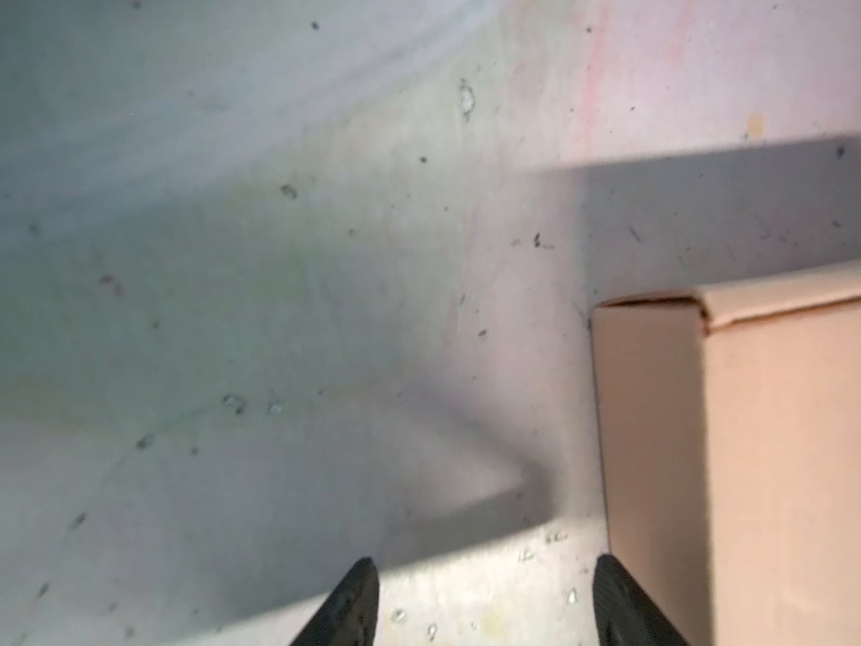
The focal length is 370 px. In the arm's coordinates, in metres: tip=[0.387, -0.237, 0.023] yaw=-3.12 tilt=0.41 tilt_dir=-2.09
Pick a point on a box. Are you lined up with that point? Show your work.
Box: at (812, 404)
Going straight down, the gripper lands at: (469, 543)
Error right in the image ≈ 0.061 m
Error up in the image ≈ 0.044 m
Image right, in the arm's axes = (cos(yaw), sin(yaw)) = (cos(-3.12), sin(-3.12)) = (-1.000, -0.022)
Image up, in the arm's axes = (-sin(yaw), cos(yaw)) = (0.022, -1.000)
Move = error right × image right + error up × image up = 0.061 × (-1.000, -0.022) + 0.044 × (0.022, -1.000) = (-0.060, -0.045) m
Goal = tip + move = (0.387, -0.237) + (-0.060, -0.045) = (0.327, -0.282) m
Length of the move = √((-0.060)² + (-0.045)²) = 0.075 m
Lined up (within 0.02 m)? 0.075 ≥ 0.02, so no
